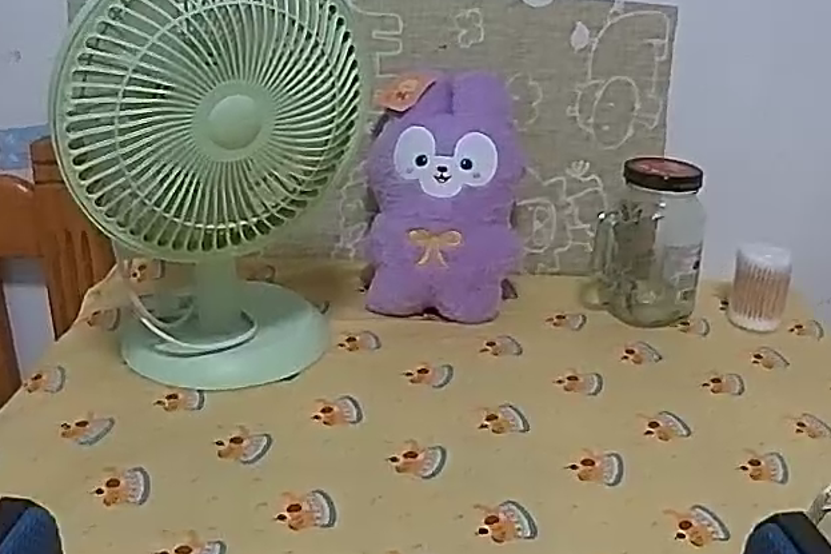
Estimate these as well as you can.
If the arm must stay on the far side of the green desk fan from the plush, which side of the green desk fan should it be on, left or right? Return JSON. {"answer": "left"}
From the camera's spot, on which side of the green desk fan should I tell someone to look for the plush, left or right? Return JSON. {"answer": "right"}
